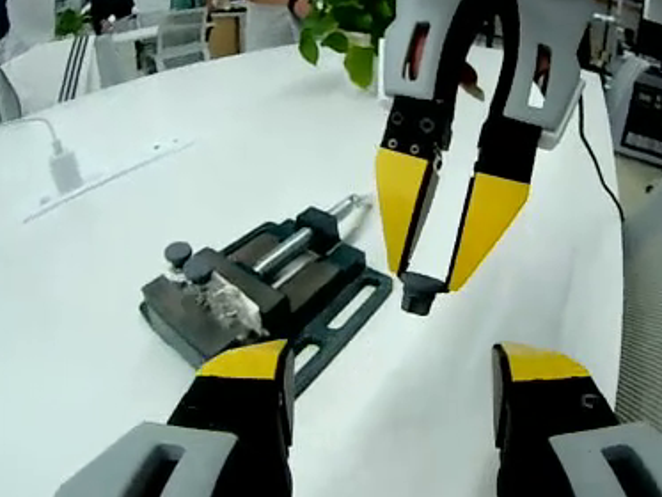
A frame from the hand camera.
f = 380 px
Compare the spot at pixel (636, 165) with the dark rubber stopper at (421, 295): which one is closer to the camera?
The dark rubber stopper at (421, 295)
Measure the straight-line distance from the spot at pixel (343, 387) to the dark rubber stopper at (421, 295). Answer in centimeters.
10.9cm
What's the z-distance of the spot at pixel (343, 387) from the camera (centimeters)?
22.2cm
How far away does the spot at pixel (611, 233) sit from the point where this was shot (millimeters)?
342mm
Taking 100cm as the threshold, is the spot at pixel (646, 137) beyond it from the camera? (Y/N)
Y
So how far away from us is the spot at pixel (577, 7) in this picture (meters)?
0.101m
